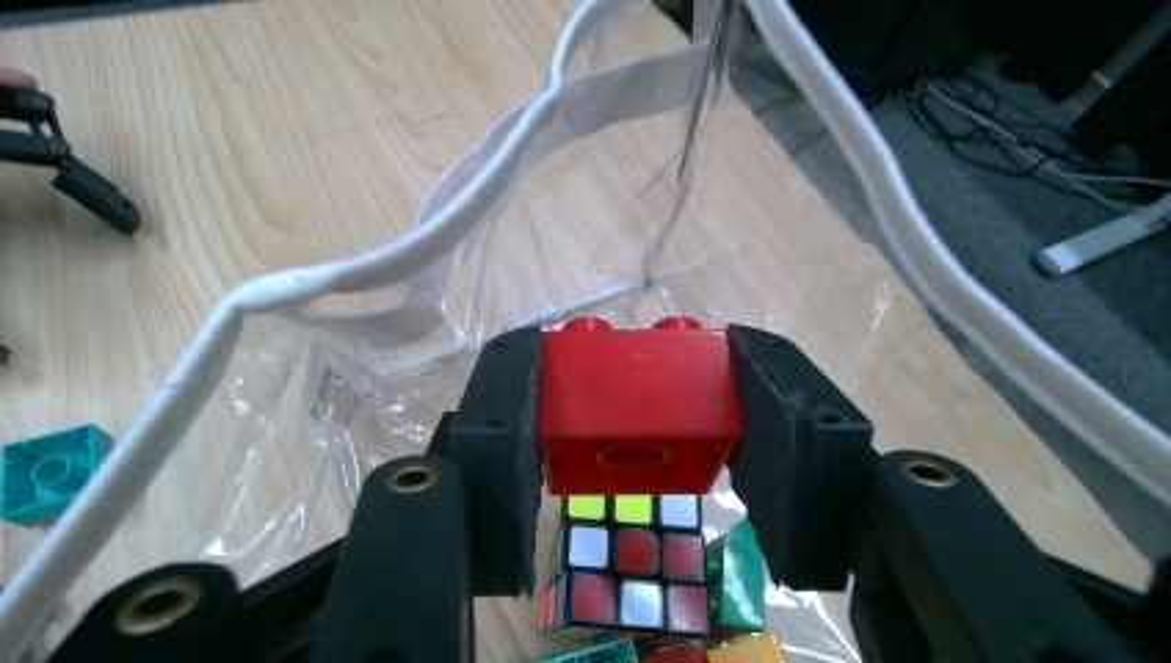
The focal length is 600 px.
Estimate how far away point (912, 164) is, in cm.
147.6
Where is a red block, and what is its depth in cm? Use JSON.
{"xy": [639, 426], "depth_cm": 9.0}
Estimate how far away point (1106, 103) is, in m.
1.531
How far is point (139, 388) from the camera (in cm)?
28.6
